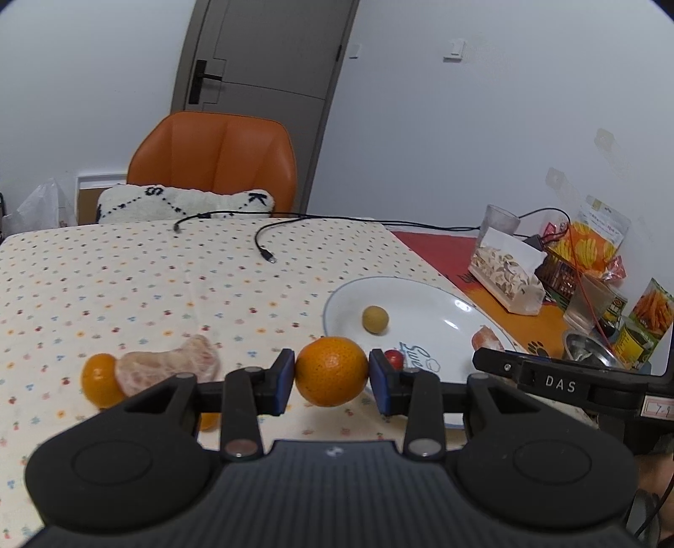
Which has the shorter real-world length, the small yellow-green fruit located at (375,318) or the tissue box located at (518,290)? the small yellow-green fruit
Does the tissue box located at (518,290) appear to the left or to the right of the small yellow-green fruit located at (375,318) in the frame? right
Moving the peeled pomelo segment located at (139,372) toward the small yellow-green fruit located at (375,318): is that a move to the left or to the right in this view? right
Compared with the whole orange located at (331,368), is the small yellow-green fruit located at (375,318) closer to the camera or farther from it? farther
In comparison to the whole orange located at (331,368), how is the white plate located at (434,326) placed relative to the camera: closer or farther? farther
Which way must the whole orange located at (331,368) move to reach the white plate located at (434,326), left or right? right
